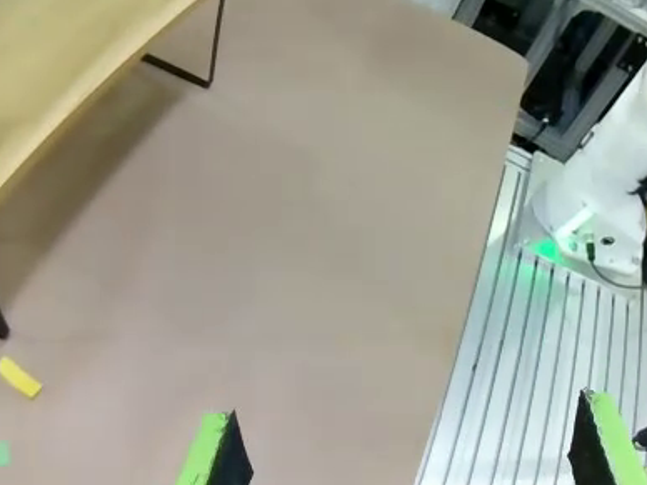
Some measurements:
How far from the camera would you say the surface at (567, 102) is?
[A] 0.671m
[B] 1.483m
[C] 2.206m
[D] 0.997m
[C] 2.206m
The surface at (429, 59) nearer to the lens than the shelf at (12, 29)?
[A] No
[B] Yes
[A] No
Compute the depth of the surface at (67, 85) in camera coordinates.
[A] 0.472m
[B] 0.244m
[A] 0.472m
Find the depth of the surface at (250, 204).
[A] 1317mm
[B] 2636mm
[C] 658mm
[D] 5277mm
[C] 658mm
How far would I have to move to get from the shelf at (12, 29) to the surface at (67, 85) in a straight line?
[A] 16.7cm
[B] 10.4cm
[B] 10.4cm
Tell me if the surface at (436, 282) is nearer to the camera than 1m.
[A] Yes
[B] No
[A] Yes
